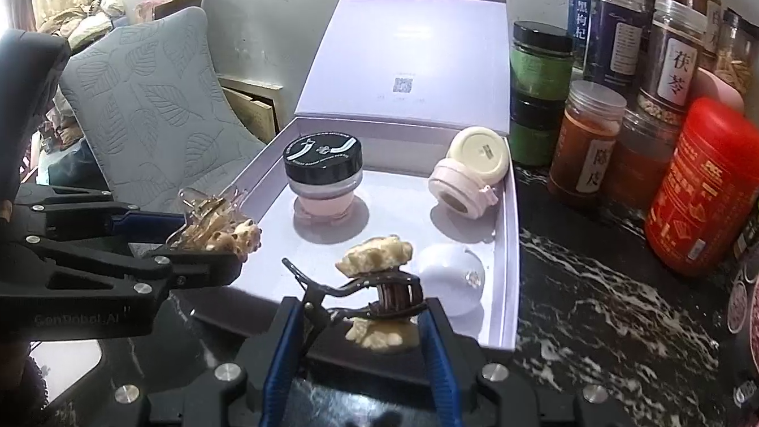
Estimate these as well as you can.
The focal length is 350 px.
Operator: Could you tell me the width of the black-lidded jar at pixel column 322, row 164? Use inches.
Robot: 2.5 in.
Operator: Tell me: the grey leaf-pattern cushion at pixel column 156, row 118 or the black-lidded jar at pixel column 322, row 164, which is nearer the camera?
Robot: The black-lidded jar.
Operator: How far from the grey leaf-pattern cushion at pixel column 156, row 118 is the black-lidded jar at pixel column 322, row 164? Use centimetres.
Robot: 69.4 cm.
